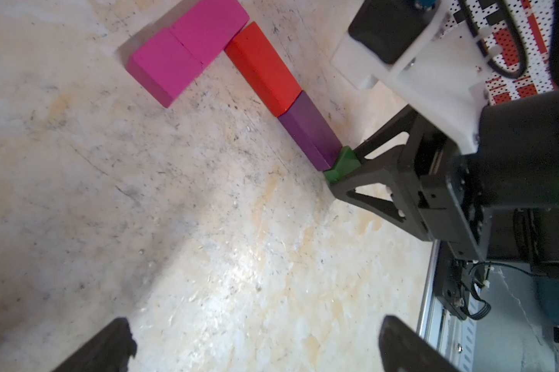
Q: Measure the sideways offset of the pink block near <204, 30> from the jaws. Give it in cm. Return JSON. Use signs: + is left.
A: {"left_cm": 3.0}
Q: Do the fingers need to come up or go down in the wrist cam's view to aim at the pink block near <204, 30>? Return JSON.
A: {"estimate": "up"}
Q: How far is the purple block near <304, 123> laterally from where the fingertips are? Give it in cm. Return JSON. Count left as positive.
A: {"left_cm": -4.2}
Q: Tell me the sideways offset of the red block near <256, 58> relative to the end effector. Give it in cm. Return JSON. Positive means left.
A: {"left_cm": -0.3}
